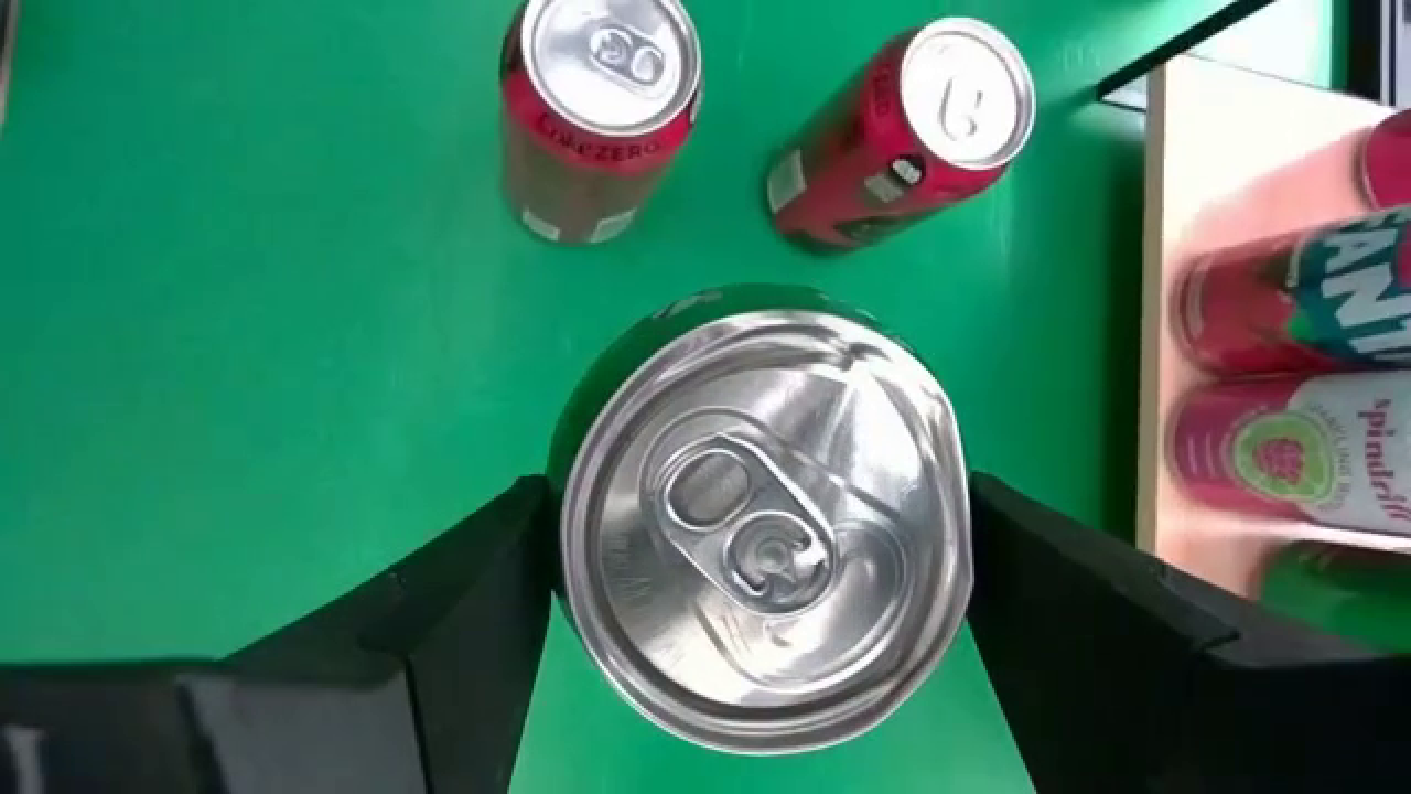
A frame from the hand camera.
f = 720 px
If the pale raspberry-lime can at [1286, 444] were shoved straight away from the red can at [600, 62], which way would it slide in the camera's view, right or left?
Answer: right
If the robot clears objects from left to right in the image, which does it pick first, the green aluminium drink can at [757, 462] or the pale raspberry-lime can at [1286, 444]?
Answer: the green aluminium drink can
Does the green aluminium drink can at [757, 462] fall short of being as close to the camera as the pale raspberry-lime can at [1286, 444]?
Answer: no
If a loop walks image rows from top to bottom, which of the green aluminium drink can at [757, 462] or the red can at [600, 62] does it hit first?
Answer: the red can
